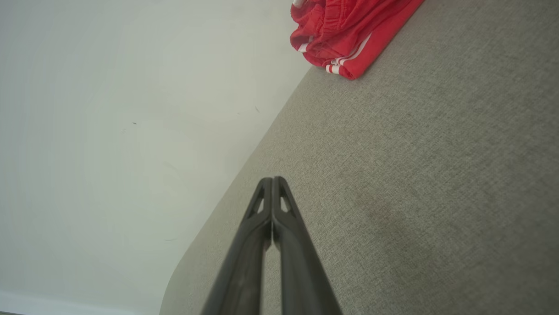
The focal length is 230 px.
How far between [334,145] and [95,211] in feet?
2.438

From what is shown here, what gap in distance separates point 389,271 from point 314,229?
0.244 ft

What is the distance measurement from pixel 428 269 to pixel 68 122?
696 millimetres

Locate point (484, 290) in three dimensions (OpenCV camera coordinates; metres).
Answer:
(0.094, 0.061, 0.098)

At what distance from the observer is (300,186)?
24.9 cm

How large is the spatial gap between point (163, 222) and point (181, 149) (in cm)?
27.7

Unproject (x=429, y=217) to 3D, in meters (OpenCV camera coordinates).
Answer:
(0.087, 0.035, 0.128)

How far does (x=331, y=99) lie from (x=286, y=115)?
0.116 m

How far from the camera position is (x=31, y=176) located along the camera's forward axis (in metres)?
0.563

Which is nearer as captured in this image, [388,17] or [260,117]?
[388,17]

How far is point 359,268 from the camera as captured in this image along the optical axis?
0.149 meters

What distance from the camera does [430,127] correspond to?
149mm

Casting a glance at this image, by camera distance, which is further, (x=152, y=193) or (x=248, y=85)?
(x=152, y=193)

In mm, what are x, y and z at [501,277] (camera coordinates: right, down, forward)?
(99, 54, 95)

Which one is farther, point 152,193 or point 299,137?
point 152,193

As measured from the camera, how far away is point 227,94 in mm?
514

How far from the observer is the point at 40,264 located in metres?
0.735

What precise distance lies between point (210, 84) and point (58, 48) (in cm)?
29.7

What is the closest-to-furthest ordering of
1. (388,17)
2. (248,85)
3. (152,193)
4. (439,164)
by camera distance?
(439,164), (388,17), (248,85), (152,193)

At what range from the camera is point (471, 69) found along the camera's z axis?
0.143 m

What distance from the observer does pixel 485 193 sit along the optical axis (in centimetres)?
11.1

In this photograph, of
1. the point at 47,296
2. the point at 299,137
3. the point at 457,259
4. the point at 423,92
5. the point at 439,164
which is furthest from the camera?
the point at 47,296

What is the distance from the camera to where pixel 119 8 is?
404 millimetres
